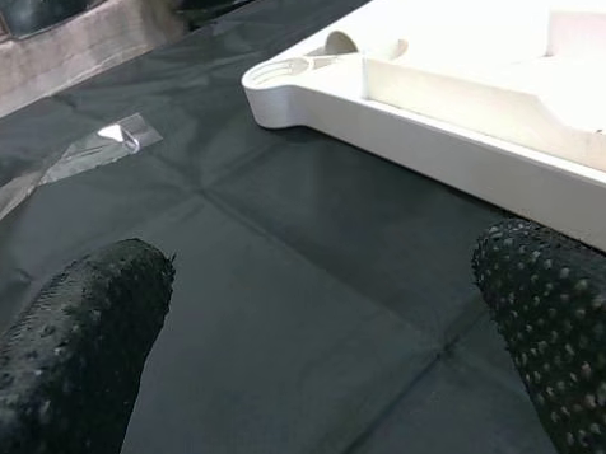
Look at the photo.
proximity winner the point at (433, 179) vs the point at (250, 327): The point at (250, 327).
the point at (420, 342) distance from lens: 19.8 centimetres.
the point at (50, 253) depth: 30.5 centimetres.
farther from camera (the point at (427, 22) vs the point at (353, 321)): The point at (427, 22).
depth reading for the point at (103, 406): 6.9 centimetres.
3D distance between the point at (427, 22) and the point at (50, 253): 30.5 centimetres.
